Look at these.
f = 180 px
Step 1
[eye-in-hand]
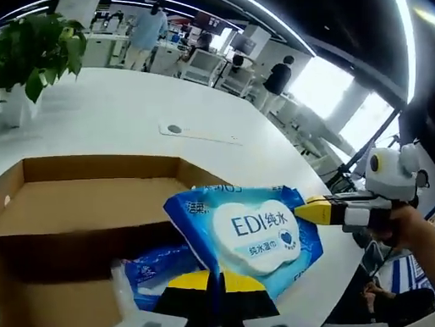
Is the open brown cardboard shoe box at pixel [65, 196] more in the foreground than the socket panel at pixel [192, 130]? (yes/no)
Yes.
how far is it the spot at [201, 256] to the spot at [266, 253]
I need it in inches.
2.2 in.
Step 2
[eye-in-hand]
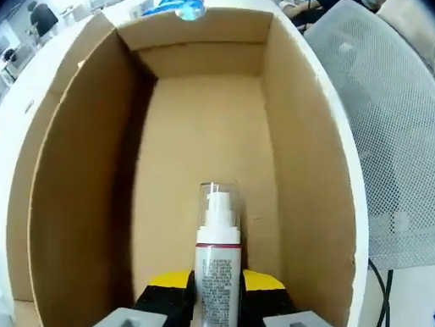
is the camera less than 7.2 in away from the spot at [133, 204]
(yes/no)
Yes.
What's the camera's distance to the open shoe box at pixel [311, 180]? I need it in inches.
3.5 in.
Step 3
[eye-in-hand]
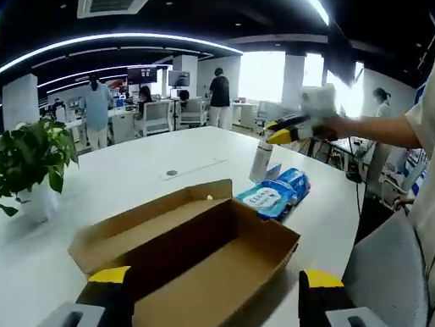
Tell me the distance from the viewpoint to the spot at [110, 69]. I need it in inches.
193.3 in.
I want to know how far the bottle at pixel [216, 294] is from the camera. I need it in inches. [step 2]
3.2 in.
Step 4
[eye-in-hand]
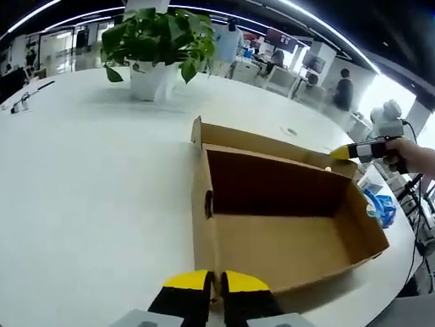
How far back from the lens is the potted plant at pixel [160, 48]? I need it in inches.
13.8 in.
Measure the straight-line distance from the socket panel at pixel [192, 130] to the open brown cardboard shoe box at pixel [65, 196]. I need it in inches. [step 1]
15.9 in.
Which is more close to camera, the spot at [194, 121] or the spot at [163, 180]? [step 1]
The spot at [163, 180].
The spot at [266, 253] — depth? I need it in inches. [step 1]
5.1 in.
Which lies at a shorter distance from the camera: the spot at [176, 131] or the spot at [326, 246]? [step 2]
The spot at [326, 246].
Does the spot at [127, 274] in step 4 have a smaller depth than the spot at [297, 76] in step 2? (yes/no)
No.
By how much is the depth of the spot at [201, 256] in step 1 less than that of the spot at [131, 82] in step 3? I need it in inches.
100.6 in.
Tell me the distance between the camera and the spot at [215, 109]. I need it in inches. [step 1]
29.9 in.
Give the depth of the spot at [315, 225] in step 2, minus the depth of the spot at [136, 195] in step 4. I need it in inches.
-6.1 in.
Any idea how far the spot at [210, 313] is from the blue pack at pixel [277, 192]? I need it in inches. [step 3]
13.4 in.
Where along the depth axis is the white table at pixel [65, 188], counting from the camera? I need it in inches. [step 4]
8.0 in.
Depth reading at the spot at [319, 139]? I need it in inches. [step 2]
3.2 in.
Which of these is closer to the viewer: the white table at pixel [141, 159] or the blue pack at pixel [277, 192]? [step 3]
The blue pack.
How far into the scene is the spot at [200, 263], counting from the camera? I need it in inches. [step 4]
5.5 in.
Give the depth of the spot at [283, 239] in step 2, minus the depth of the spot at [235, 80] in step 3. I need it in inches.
-201.7 in.
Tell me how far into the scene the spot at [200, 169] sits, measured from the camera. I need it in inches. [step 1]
10.8 in.
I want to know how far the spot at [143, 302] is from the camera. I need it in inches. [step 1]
5.0 in.
